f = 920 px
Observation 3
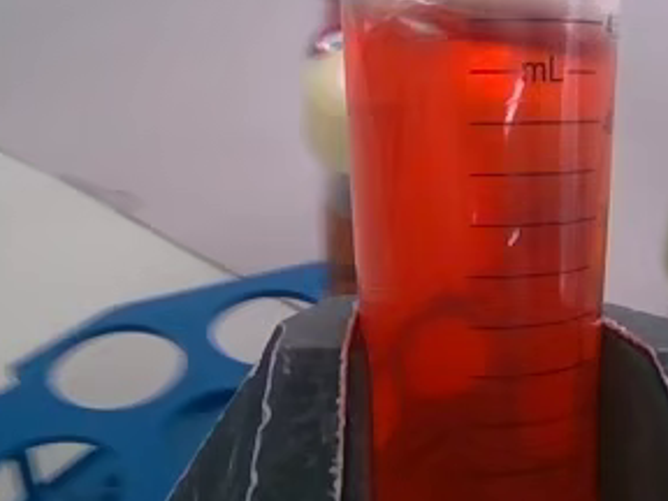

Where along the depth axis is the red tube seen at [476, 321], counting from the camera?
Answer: 8.1 cm
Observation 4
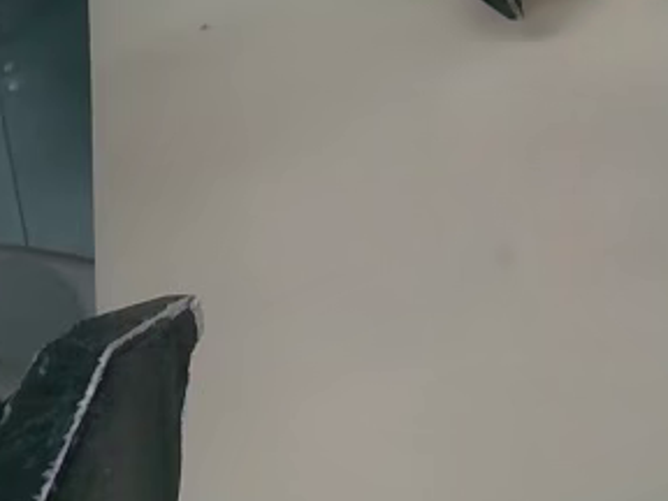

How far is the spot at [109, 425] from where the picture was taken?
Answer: 7.3 cm
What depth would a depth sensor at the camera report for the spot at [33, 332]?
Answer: 40.7 cm
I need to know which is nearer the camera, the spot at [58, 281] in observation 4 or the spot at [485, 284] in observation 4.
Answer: the spot at [485, 284] in observation 4
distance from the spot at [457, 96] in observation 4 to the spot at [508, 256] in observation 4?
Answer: 5.6 cm
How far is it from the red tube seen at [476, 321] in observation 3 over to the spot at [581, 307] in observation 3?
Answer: 1.1 cm
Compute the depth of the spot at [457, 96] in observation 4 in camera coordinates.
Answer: 27.1 cm
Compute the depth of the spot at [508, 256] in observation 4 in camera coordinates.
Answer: 24.3 cm
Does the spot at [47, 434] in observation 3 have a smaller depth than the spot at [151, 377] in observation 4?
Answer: no
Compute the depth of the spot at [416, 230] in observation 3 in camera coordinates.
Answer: 8.2 cm
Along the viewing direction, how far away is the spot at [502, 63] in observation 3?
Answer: 7.6 cm
